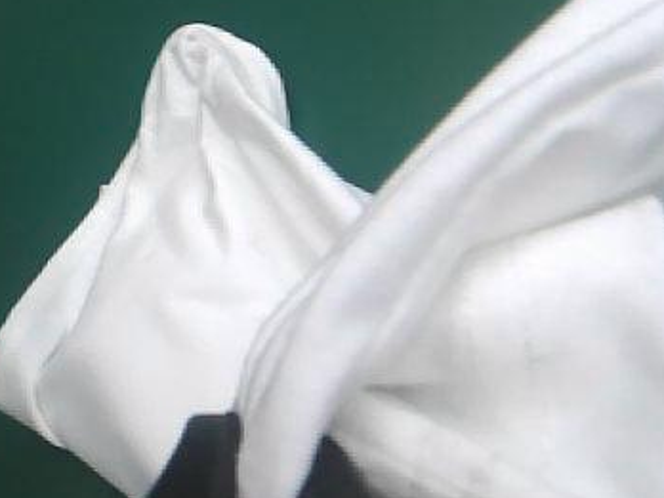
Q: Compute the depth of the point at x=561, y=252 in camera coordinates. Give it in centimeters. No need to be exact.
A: Its depth is about 14 centimeters.
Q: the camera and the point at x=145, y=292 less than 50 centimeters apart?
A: Yes.
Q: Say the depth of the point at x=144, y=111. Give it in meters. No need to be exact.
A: Approximately 0.42 meters.
